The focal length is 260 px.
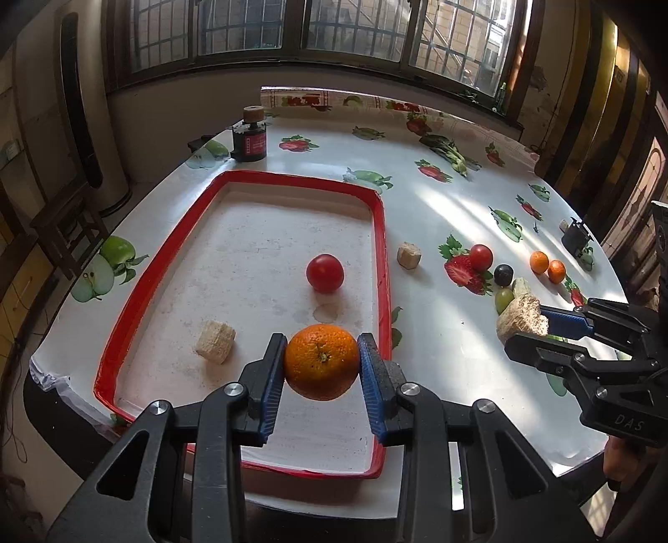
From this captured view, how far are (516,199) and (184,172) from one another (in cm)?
66.3

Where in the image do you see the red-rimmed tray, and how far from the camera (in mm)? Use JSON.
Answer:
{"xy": [381, 251], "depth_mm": 243}

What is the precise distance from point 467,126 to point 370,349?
75.1 cm

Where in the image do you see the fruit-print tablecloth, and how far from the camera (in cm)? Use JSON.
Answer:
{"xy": [439, 355], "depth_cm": 20.1}

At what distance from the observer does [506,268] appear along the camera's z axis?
254 millimetres

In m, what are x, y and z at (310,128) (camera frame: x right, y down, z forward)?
(-0.023, -0.332, 0.520)

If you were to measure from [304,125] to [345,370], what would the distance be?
580 mm

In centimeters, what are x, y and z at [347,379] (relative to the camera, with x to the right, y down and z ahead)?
(1.2, 4.5, 10.5)

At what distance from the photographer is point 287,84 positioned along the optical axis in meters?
1.111

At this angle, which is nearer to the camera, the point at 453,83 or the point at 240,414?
the point at 240,414

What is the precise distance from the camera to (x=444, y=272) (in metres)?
0.266

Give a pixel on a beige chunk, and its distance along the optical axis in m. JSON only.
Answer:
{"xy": [216, 341], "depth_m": 0.164}

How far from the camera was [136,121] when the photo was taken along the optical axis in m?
1.228

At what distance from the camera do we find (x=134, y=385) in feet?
0.490

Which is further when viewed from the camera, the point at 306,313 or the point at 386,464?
the point at 306,313

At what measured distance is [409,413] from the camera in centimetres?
7.1

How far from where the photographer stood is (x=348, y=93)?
0.494 m

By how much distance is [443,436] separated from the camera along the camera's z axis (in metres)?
0.055

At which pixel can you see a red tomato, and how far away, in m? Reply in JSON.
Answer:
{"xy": [325, 272], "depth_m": 0.213}

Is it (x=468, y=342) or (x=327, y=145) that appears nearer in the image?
(x=468, y=342)

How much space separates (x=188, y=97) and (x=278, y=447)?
1.769 meters
